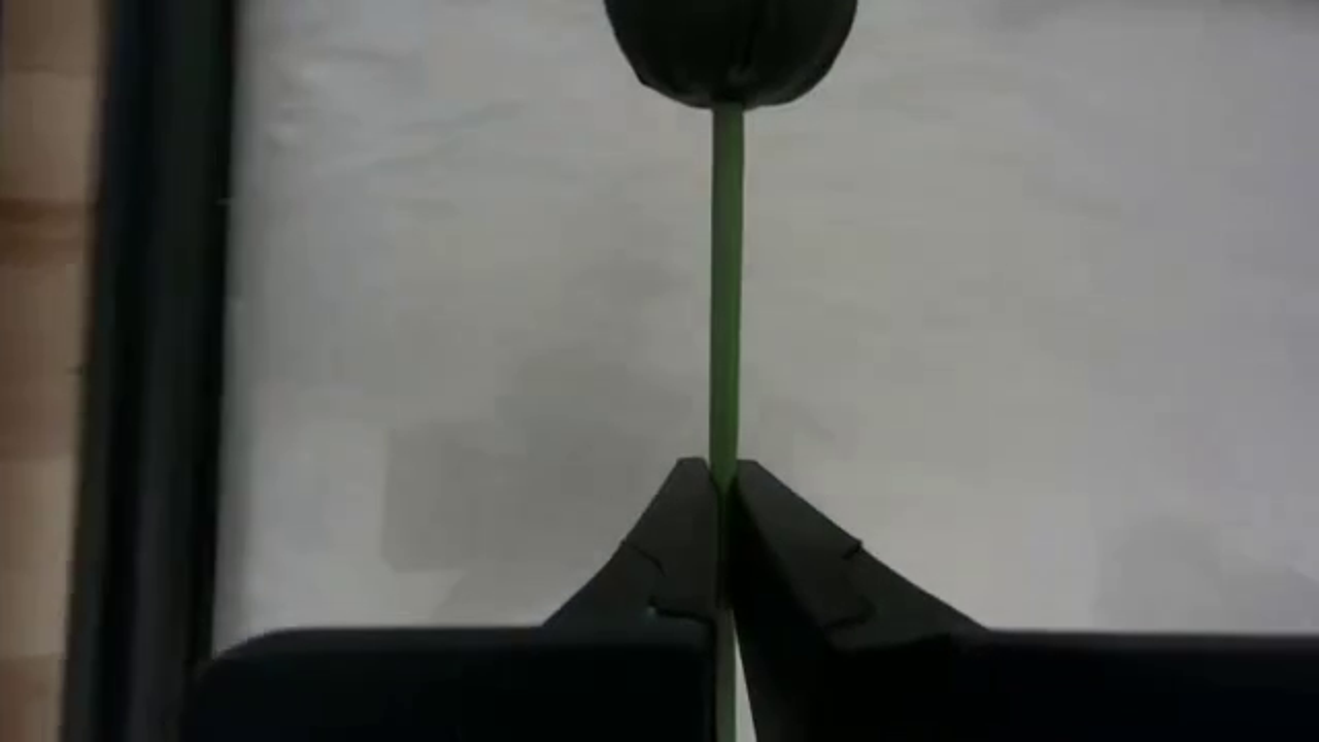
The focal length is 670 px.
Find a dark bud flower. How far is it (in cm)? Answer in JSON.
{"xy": [745, 52], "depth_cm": 8.2}
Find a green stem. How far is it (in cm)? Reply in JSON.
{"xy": [730, 147], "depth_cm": 9.1}
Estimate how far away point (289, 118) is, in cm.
17.4
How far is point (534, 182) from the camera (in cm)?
18.0
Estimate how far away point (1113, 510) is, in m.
0.20
